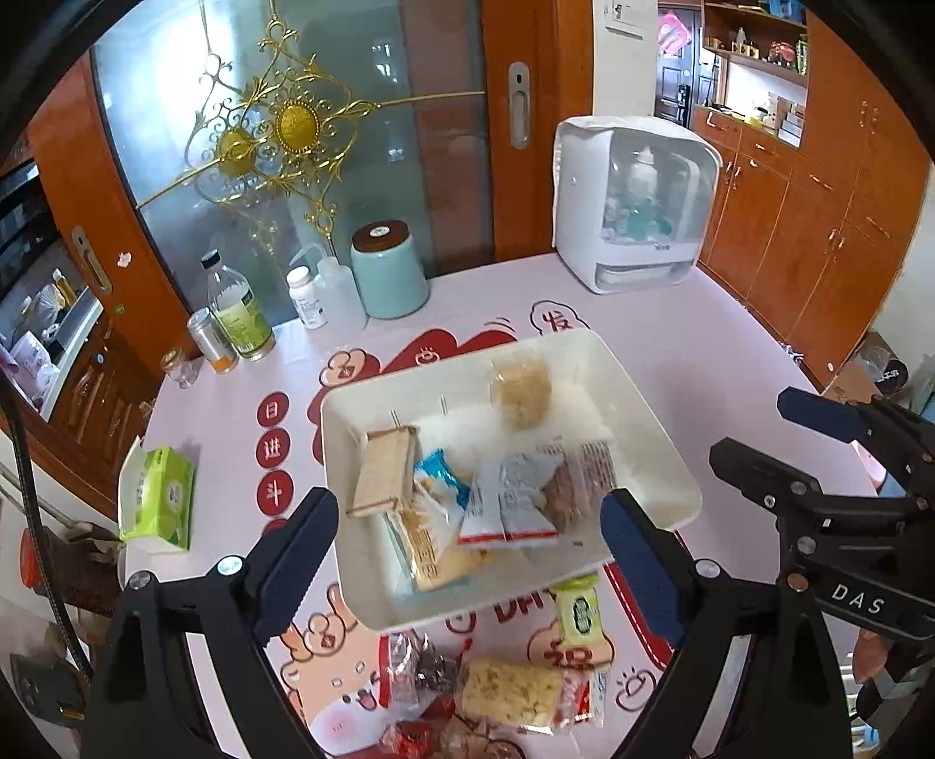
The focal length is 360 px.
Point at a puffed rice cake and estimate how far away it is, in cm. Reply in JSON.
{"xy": [520, 391], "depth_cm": 38.7}
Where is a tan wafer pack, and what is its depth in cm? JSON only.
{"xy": [383, 467], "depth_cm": 36.0}
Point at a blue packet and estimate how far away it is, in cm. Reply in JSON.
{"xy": [445, 473], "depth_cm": 34.0}
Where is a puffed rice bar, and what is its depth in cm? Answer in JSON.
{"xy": [515, 689], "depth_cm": 22.0}
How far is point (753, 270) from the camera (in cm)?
139.8
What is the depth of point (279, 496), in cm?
38.0
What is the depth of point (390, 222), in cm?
49.8
